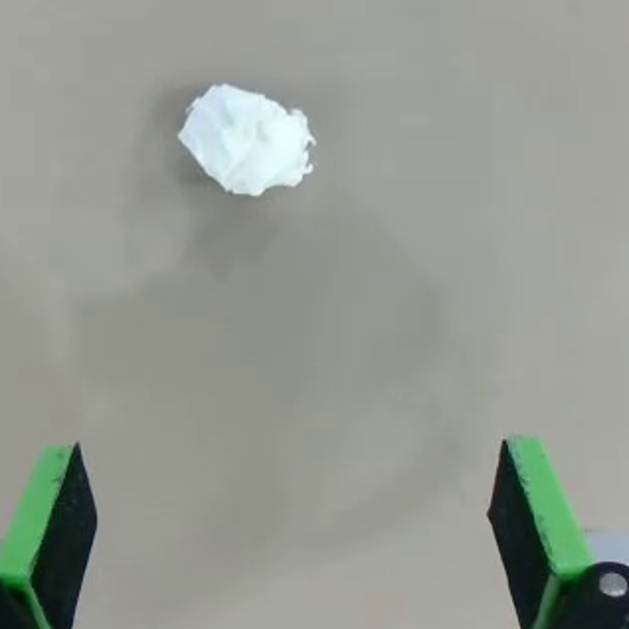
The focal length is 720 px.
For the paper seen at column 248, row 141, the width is 5 centimetres.
